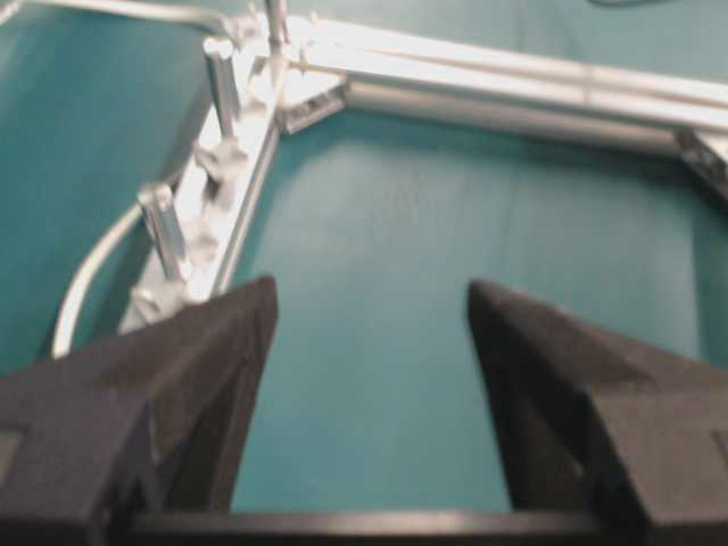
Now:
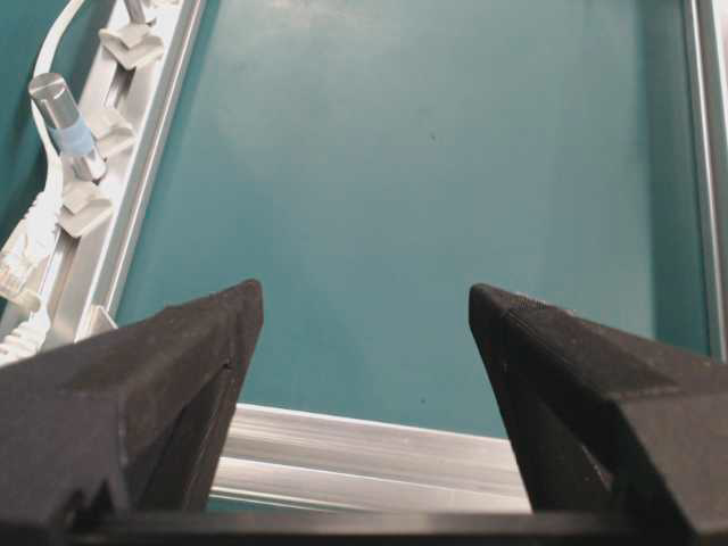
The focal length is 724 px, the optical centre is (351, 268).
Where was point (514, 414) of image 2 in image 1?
on the gripper
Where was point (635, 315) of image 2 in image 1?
out of view
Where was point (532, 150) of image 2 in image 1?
hidden
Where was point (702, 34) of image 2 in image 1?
out of view
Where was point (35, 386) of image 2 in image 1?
on the gripper
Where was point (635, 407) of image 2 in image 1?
on the gripper
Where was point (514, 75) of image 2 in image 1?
hidden
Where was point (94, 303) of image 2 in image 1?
out of view
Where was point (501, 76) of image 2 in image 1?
hidden
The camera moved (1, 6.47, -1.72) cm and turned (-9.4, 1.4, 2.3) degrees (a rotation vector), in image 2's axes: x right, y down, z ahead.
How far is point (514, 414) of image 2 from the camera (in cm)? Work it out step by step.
Same point in image 1: it moves with the camera, so can't triangulate
Depth ≈ 13.7 cm
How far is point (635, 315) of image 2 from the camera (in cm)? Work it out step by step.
Same point in image 1: out of view, so can't triangulate
Depth ≈ 29.8 cm
